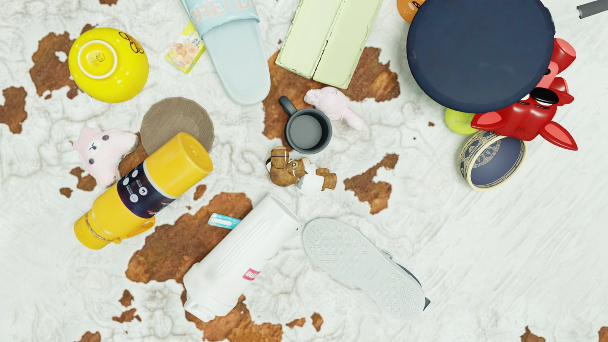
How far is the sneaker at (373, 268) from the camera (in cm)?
73.1
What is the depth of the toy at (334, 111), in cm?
71.2
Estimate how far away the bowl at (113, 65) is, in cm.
67.5
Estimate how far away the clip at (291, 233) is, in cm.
74.2
